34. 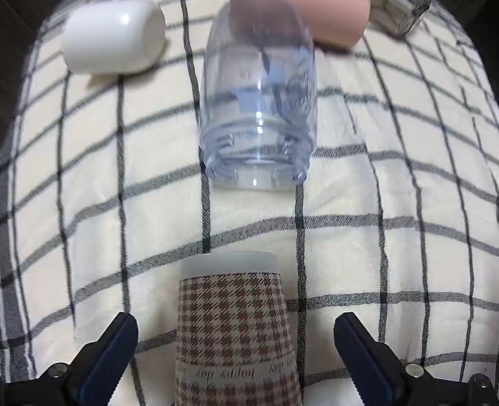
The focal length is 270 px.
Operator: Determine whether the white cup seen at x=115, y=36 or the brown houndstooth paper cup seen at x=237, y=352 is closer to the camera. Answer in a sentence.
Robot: Between the white cup seen at x=115, y=36 and the brown houndstooth paper cup seen at x=237, y=352, the one that comes first in depth is the brown houndstooth paper cup.
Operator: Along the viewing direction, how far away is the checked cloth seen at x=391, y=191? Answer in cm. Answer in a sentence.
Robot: In this image, the depth of the checked cloth seen at x=391, y=191 is roughly 17.6 cm.
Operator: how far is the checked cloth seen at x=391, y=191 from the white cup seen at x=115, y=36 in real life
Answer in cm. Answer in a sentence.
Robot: The straight-line distance between the white cup seen at x=115, y=36 and the checked cloth seen at x=391, y=191 is 22.5 cm.
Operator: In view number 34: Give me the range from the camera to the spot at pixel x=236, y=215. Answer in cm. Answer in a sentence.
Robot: In camera coordinates, the spot at pixel x=236, y=215 has a depth of 17.0 cm.
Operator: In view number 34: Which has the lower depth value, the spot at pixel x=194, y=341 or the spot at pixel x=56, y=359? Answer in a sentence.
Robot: Out of the spot at pixel x=194, y=341 and the spot at pixel x=56, y=359, closest to the camera is the spot at pixel x=194, y=341.
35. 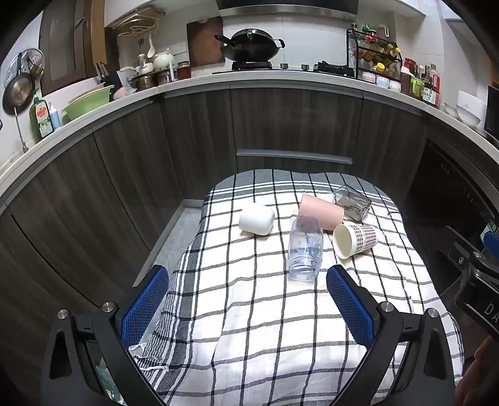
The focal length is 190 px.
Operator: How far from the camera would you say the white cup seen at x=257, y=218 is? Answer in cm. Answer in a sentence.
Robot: The distance from the camera to the white cup seen at x=257, y=218 comes out to 40.6 cm.
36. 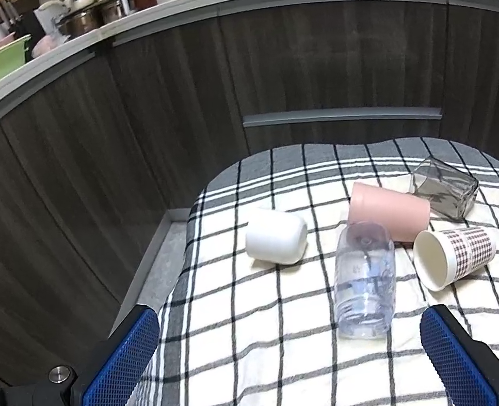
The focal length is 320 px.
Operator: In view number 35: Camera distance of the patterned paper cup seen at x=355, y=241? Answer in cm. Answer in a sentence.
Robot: The patterned paper cup seen at x=355, y=241 lies at roughly 33.3 cm from the camera.
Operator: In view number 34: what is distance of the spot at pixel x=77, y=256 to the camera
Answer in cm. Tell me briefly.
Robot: The depth of the spot at pixel x=77, y=256 is 15.9 cm.
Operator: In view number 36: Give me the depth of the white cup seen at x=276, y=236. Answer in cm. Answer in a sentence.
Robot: The distance from the camera to the white cup seen at x=276, y=236 comes out to 38.0 cm.
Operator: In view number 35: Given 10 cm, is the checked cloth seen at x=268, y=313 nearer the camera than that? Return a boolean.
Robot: False
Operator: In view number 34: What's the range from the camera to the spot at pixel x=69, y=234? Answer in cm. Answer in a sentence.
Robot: The spot at pixel x=69, y=234 lies at roughly 16.3 cm from the camera.
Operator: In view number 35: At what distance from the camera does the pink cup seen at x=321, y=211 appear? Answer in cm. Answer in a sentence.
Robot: The distance between the lens and the pink cup seen at x=321, y=211 is 40.4 cm.
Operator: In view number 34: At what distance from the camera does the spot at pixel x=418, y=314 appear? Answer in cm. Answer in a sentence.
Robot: The distance from the camera to the spot at pixel x=418, y=314 is 15.8 cm.
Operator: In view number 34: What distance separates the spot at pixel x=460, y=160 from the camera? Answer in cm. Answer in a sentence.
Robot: The estimated depth of the spot at pixel x=460, y=160 from the camera is 18.9 cm.
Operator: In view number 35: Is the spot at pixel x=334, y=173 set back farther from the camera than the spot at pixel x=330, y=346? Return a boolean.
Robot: True
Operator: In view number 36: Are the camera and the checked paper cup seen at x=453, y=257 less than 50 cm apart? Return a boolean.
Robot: True
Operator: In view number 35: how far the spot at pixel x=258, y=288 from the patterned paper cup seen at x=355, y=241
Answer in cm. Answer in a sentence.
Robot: The distance of the spot at pixel x=258, y=288 from the patterned paper cup seen at x=355, y=241 is about 21.2 cm.
